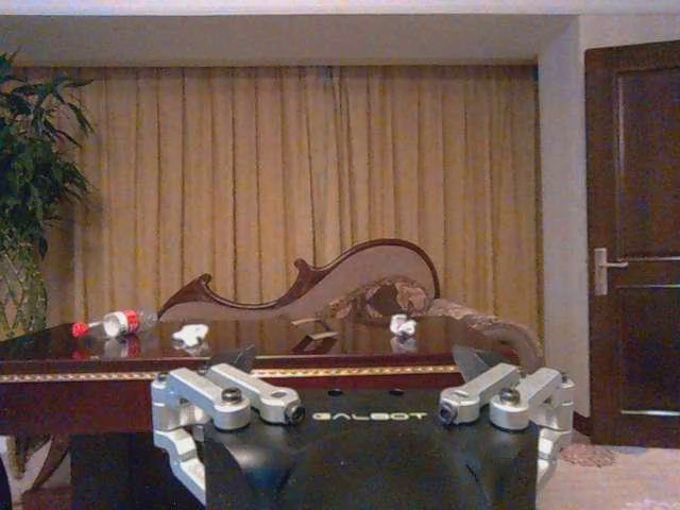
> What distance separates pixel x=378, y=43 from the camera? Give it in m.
2.5
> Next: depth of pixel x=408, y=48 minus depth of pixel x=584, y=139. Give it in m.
0.5
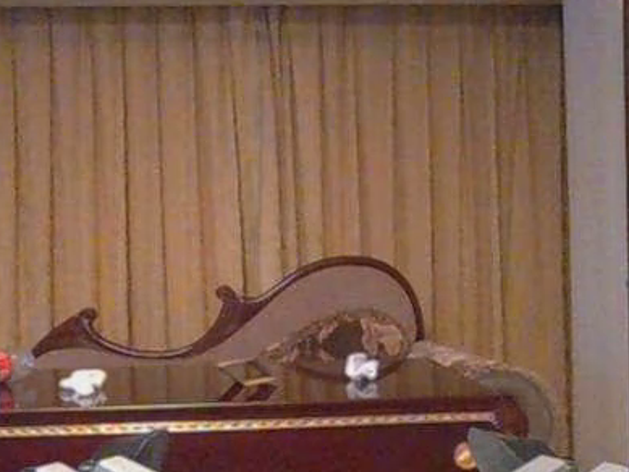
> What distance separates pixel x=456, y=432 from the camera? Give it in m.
1.0
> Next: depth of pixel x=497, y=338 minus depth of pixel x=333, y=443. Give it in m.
2.2
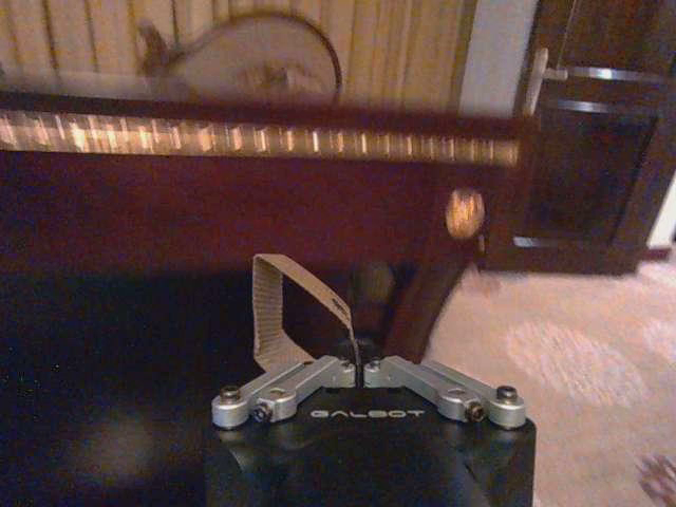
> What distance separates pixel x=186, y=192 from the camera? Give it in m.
0.3
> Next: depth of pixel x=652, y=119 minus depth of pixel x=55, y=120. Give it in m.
1.5
